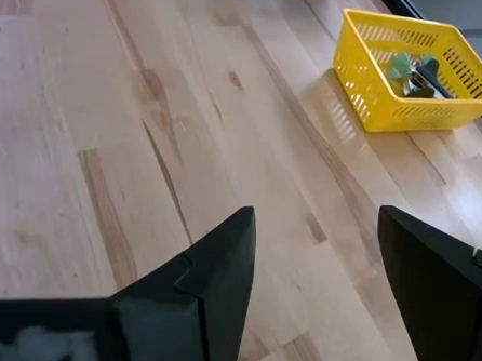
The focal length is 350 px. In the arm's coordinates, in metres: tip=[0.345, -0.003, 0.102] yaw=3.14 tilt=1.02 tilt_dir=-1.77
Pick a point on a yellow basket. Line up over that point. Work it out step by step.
Yellow basket: pixel (378, 36)
Spot straight below the gripper: (248, 314)
Error right in the image ≈ 0.107 m
Error up in the image ≈ 0.264 m
Image right, in the arm's axes = (cos(yaw), sin(yaw)) = (cos(3.14), sin(3.14)) = (-1.000, 0.002)
Image up, in the arm's axes = (-sin(yaw), cos(yaw)) = (-0.002, -1.000)
Move = error right * image right + error up * image up = 0.107 * (-1.000, 0.002) + 0.264 * (-0.002, -1.000) = (-0.108, -0.264) m
Target = tip + move = (0.345, -0.003) + (-0.108, -0.264) = (0.237, -0.267) m
Distance to move = sqrt((-0.108)^2 + (-0.264)^2) = 0.285 m
Lined up before the move (within 0.02 m)? 0.285 >= 0.02, so no
